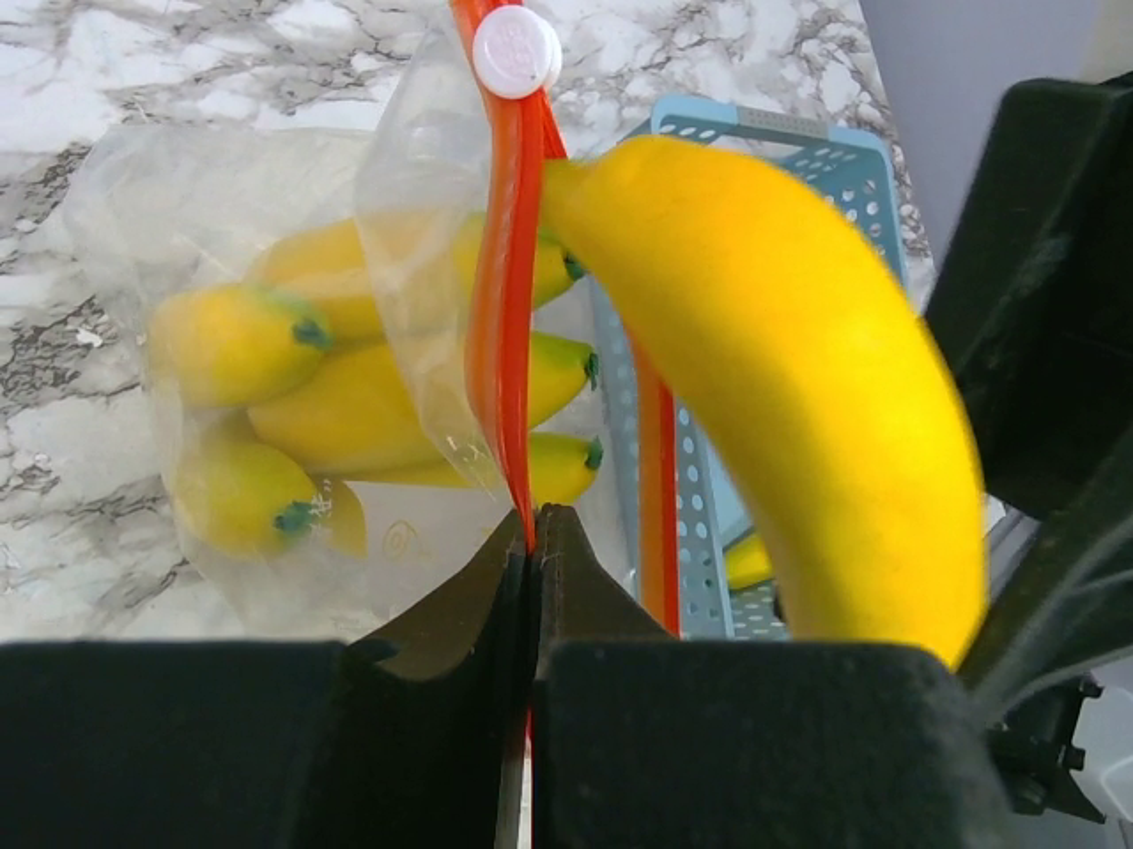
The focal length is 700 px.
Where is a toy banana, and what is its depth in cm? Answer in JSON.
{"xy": [756, 299], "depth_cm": 9.4}
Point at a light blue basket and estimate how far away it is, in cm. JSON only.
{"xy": [847, 167], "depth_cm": 46.6}
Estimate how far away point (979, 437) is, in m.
0.16
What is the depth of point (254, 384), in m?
0.23
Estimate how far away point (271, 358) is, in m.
0.22
